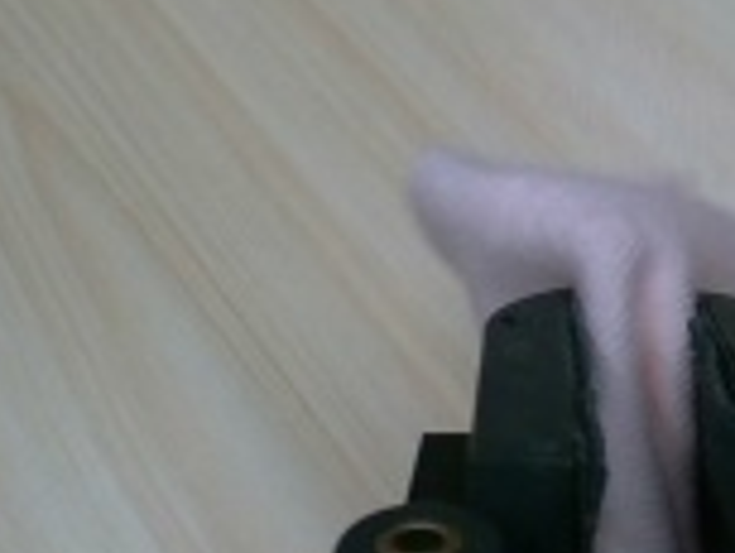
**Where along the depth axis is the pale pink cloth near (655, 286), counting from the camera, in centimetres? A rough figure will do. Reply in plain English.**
The pale pink cloth near (655, 286) lies at roughly 9 centimetres from the camera.

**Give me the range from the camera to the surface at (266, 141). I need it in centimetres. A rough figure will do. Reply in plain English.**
In camera coordinates, the surface at (266, 141) has a depth of 23 centimetres.

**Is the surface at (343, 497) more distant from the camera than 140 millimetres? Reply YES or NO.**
YES.

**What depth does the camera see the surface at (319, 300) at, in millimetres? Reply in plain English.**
Measured from the camera, the surface at (319, 300) is 209 millimetres away.

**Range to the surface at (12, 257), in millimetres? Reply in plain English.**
The camera sees the surface at (12, 257) at a depth of 234 millimetres.

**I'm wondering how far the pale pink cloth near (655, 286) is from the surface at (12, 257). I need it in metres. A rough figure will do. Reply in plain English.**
The distance of the surface at (12, 257) from the pale pink cloth near (655, 286) is about 0.17 metres.

